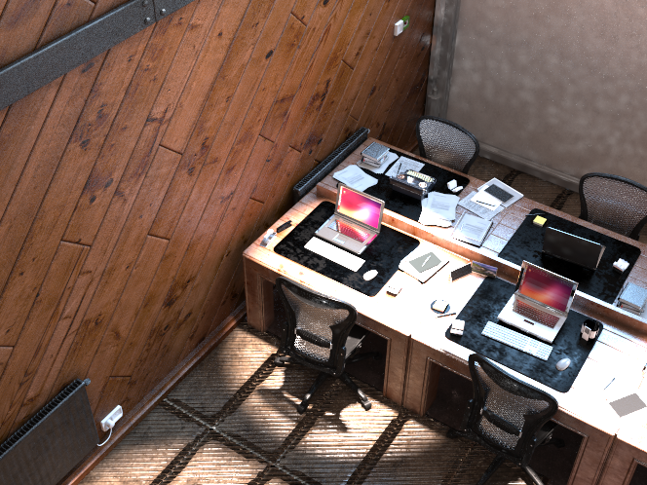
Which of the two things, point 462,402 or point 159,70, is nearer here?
point 159,70

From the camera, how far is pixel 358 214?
630 centimetres

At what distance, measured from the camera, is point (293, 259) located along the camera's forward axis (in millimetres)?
6069

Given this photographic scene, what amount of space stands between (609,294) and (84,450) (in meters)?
3.58

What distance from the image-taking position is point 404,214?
6.44 metres

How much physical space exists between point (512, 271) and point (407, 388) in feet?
3.53

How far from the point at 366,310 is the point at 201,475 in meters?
1.51

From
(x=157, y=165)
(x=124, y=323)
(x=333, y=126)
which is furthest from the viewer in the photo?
(x=333, y=126)

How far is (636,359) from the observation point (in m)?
5.42

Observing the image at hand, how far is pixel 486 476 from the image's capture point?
5.55 m

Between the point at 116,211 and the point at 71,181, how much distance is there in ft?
1.50

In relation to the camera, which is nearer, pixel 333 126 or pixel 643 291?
pixel 643 291

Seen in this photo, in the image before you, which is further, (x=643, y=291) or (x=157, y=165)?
(x=643, y=291)

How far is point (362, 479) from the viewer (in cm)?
564

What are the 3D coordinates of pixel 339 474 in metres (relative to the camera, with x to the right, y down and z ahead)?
(0.11, 1.51, 5.66)

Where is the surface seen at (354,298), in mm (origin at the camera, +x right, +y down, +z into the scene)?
(207, 375, 5804)

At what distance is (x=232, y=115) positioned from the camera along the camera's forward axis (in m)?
5.55

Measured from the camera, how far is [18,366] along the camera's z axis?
4.76 m

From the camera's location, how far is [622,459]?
16.7 feet

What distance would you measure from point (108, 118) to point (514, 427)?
9.63ft

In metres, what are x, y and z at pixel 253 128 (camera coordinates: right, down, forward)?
(-0.47, -0.77, 5.82)

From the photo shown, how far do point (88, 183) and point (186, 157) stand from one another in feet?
2.64

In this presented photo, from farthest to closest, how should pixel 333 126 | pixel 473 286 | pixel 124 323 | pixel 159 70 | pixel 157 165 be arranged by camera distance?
pixel 333 126
pixel 473 286
pixel 124 323
pixel 157 165
pixel 159 70
